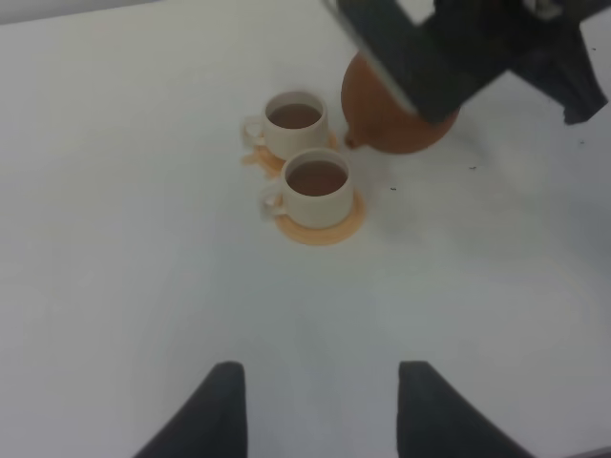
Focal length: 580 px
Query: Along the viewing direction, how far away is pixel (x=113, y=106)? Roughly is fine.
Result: 0.47 meters.
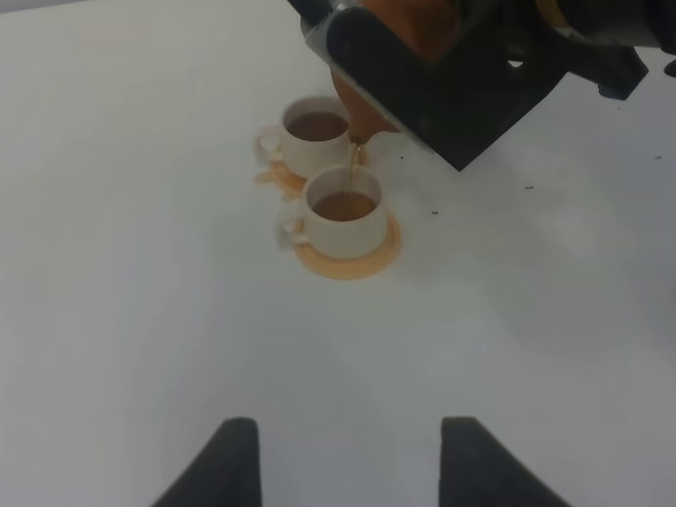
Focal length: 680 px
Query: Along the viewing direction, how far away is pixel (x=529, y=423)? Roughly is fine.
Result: 0.31 meters.
